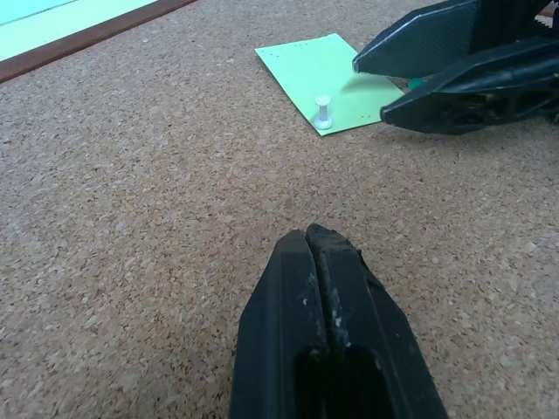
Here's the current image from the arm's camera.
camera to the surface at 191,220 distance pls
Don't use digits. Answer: eleven centimetres
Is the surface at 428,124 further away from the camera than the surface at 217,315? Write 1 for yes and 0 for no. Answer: 1
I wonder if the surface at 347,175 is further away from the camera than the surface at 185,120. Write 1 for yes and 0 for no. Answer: 0
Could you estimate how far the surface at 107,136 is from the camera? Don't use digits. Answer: fourteen centimetres
